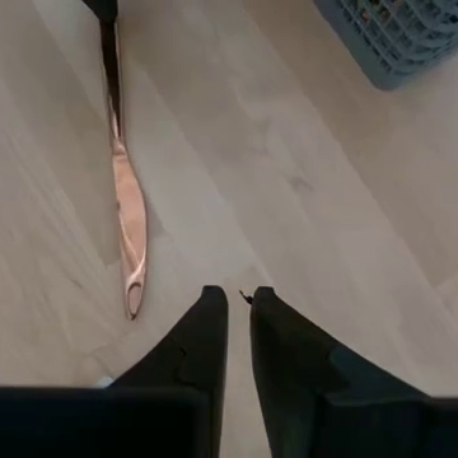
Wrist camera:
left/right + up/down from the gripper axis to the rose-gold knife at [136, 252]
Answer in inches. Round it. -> 2 inches left, 2 inches down.
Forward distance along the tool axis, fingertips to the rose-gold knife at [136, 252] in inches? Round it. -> 6 inches.
